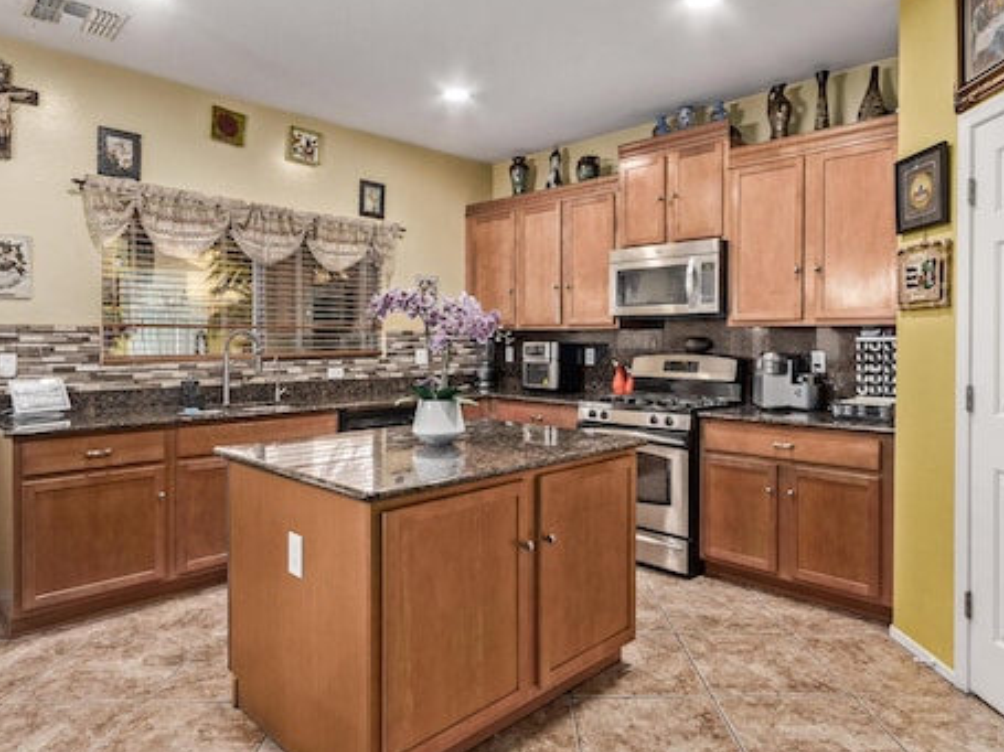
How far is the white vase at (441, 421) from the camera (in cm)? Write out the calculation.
Opposite edges: (412, 423), (465, 423)
Real size ~ 18.7 cm
Size in the image = 465 - 412 = 53 px
Focal length ~ 680 px
Distance = focal length * real size / size in the image = 680 * 18.7 / 53 = 239.9 cm
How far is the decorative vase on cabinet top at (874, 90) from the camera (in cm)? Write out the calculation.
Opposite edges: (873, 65), (873, 119)
Real size ~ 27.0 cm
Size in the image = 119 - 65 = 54 px
Distance = focal length * real size / size in the image = 680 * 27.0 / 54 = 340.0 cm
